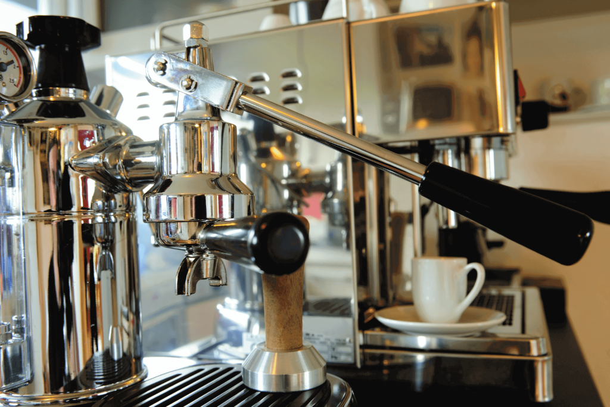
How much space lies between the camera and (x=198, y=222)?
0.90ft

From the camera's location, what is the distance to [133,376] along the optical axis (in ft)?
1.28

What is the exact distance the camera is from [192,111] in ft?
1.00

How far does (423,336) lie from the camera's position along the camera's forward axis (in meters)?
0.46

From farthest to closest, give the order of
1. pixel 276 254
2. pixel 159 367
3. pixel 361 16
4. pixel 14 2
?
pixel 14 2 → pixel 361 16 → pixel 159 367 → pixel 276 254

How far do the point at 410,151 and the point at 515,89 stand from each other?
0.14m

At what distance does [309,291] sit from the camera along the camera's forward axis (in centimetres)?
50

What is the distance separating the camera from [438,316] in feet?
1.59

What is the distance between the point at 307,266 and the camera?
496mm

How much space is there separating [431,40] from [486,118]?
0.09m

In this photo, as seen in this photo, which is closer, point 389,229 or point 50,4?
point 389,229

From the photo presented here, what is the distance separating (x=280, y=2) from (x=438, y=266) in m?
0.34

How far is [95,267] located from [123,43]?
1.02m

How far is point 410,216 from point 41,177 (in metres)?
0.42

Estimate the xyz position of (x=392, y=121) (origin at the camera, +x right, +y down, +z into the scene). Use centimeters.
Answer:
(9, -8, 48)

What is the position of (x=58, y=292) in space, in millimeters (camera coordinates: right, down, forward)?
(-179, 65, 352)

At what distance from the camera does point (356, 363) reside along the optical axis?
471 millimetres

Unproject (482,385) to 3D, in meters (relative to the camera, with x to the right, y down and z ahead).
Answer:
(0.16, 0.16, 0.43)

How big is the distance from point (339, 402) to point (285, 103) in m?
0.30

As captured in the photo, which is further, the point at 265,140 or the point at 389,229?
the point at 389,229

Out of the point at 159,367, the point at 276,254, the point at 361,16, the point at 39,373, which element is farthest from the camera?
the point at 361,16

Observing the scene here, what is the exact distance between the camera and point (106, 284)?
37 cm

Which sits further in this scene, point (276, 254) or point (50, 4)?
point (50, 4)
